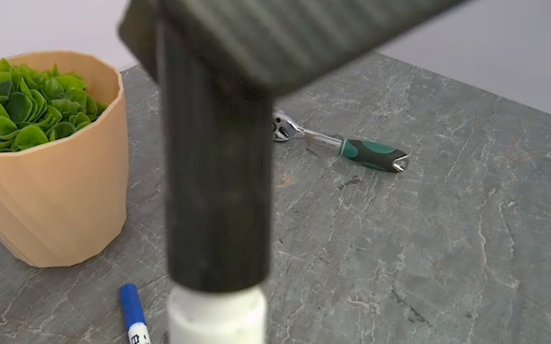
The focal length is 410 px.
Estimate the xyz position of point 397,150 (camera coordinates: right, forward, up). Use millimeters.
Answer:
(113, 432, 18)

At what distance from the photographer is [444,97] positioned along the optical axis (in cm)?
56.1

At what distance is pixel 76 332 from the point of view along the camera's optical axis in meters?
0.27

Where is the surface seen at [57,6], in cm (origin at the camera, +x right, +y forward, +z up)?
(-27.1, 48.2, 19.1)

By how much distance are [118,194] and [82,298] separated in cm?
8.0

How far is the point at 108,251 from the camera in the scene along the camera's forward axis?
327 mm

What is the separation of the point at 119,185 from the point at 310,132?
0.22 m

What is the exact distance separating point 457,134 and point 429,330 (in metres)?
0.25

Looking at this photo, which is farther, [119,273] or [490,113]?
[490,113]

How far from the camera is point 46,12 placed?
0.47 m

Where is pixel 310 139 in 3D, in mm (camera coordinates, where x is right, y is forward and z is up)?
(33, 457, 31)

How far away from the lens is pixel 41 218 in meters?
0.26

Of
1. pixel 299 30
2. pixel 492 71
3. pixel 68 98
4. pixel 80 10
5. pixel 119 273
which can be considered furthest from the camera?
pixel 492 71

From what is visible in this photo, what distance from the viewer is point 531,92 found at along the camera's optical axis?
59.3cm

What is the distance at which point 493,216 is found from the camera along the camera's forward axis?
407 millimetres

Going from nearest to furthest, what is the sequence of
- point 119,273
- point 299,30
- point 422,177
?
point 299,30 < point 119,273 < point 422,177

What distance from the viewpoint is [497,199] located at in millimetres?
425

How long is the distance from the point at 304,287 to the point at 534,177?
272 mm

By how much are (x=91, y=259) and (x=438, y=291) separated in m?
0.28

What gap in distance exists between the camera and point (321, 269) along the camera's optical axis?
0.34 metres

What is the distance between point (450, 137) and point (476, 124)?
4.6 cm

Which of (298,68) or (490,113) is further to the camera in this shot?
(490,113)
